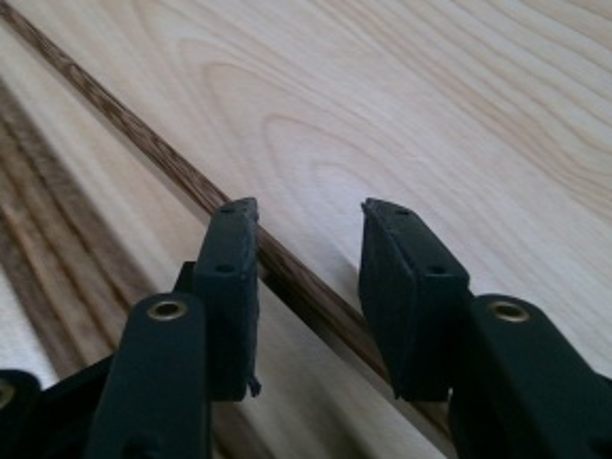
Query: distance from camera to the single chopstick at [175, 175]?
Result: 4.9 in.
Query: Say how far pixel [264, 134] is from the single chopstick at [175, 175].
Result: 1.1 in.
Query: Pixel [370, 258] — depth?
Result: 3.6 in.
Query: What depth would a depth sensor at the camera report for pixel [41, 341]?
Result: 4.0 in.
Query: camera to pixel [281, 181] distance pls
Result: 4.9 in.
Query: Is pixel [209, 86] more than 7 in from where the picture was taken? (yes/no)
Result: No.
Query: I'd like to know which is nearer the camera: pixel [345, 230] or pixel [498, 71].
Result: Pixel [345, 230].
